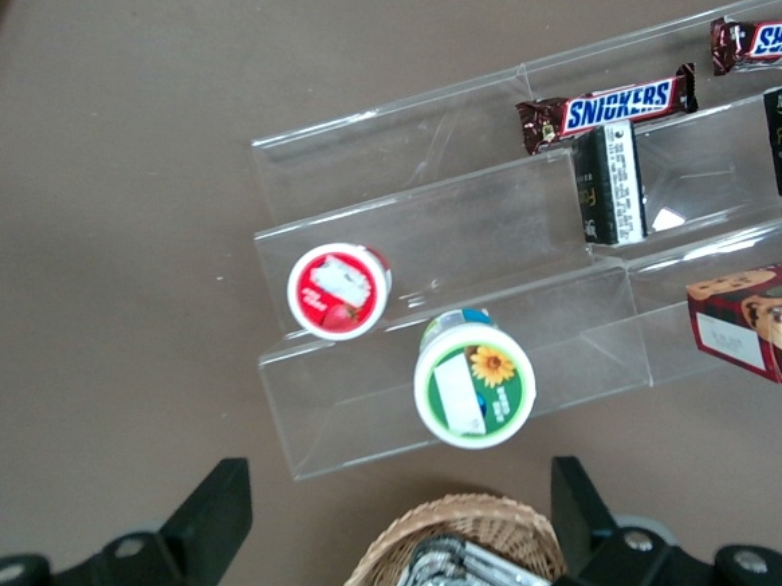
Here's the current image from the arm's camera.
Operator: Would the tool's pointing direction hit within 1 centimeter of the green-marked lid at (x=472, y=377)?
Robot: no
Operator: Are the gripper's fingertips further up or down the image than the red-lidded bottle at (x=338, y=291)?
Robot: down
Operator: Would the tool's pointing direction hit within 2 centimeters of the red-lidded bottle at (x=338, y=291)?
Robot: no
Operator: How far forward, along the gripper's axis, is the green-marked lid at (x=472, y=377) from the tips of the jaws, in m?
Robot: about 0.078 meters
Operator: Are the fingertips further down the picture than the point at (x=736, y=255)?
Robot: yes
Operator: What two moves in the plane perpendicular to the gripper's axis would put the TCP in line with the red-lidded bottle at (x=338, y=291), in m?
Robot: left 0.045 meters; up 0.032 meters
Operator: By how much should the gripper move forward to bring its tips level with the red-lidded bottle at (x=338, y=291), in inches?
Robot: about 5.4 inches
